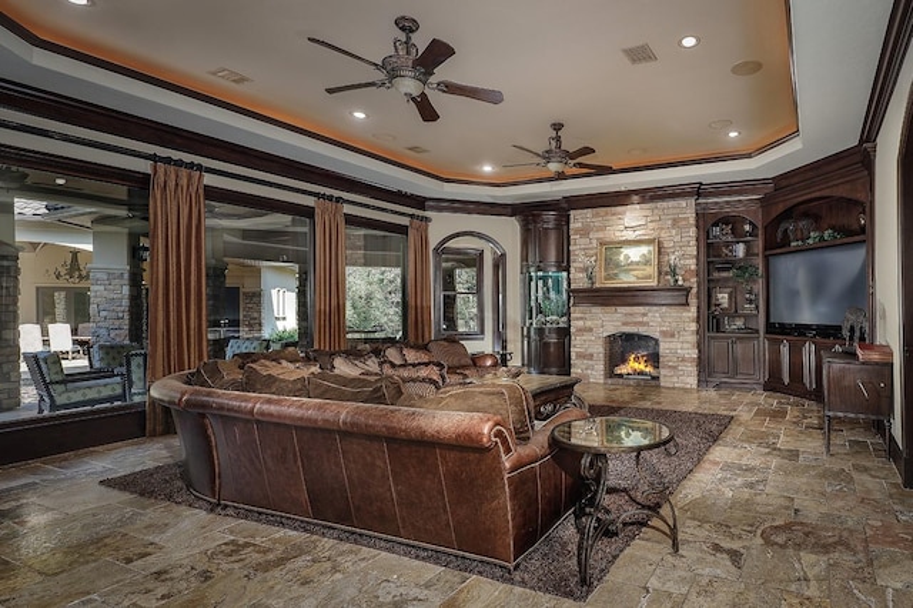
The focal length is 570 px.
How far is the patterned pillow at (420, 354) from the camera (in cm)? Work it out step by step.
Edge pixels: (403, 355), (433, 356)
Physical size ~ 33.2 cm
Size in pixels = sqrt((433 - 403)**2 + (356 - 355)**2) = 30 px
Depth = focal length * physical size / size in pixels = 570 * 33.2 / 30 = 630.8 cm
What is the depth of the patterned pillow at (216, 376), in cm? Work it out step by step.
Edge pixels: (189, 376), (242, 376)
Physical size ~ 34.8 cm
Size in pixels = 242 - 189 = 53 px
Depth = focal length * physical size / size in pixels = 570 * 34.8 / 53 = 374.3 cm
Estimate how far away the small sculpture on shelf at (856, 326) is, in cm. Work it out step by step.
Edge pixels: (853, 307), (853, 345)
Physical size ~ 35.7 cm
Size in pixels = 345 - 307 = 38 px
Depth = focal length * physical size / size in pixels = 570 * 35.7 / 38 = 535.5 cm
